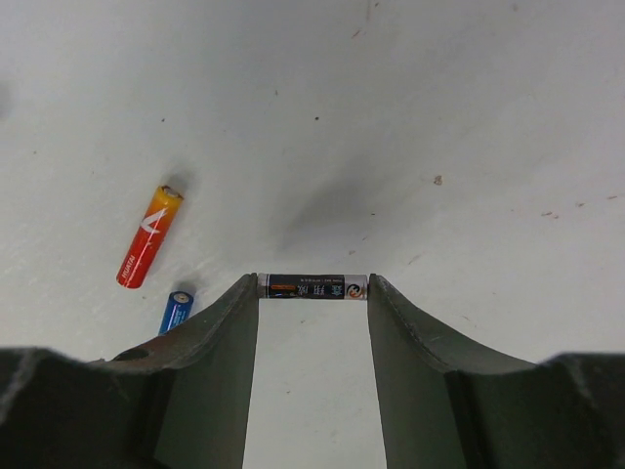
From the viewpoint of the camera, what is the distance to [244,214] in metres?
0.16

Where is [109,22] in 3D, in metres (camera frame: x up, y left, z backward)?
(0.071, 0.069, -0.126)

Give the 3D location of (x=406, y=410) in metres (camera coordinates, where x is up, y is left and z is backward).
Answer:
(-0.038, -0.020, -0.083)

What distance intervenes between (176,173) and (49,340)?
9.9cm

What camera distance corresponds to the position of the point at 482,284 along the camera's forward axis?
18.2cm

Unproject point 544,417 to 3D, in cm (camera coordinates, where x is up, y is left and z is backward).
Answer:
(-1.9, -2.3, -3.9)

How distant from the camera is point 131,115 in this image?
5.40 inches

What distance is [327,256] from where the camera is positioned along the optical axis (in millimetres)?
168

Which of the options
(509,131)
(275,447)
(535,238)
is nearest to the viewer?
(509,131)

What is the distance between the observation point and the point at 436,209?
165 millimetres

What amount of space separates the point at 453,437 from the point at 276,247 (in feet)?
0.37

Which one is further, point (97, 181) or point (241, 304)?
point (97, 181)

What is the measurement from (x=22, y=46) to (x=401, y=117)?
0.13m

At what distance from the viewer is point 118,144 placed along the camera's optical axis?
0.460 feet

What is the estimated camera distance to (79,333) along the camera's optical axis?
0.554 feet

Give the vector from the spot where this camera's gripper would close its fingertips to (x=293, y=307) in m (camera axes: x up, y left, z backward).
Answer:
(-0.015, 0.010, -0.027)

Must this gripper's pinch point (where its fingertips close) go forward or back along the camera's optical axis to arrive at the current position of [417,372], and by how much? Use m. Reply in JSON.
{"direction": "back", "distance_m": 0.075}

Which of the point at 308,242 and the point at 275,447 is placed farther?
the point at 275,447

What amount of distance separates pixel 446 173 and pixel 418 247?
1.36 inches

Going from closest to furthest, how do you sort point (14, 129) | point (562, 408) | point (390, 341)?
point (562, 408) < point (390, 341) < point (14, 129)

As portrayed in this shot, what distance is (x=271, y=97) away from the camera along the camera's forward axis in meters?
0.14

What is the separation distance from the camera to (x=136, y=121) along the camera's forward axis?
0.453 feet

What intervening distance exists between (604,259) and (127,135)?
0.22 m

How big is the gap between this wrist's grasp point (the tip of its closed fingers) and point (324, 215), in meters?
0.03

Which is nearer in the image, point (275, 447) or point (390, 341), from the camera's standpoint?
point (390, 341)

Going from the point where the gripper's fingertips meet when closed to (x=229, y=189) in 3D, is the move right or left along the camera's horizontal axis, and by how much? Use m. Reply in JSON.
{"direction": "left", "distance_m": 0.034}
